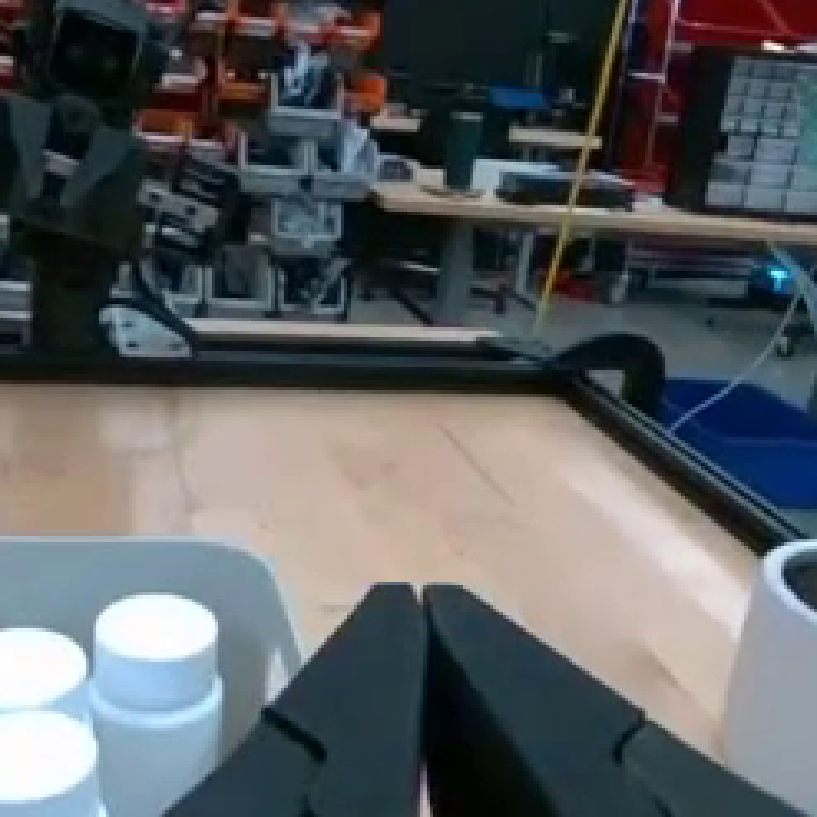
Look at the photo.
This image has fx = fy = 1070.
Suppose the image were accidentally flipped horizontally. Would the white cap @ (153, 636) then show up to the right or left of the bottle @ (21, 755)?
Left.

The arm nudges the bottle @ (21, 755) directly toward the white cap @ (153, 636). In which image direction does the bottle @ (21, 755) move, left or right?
Right.

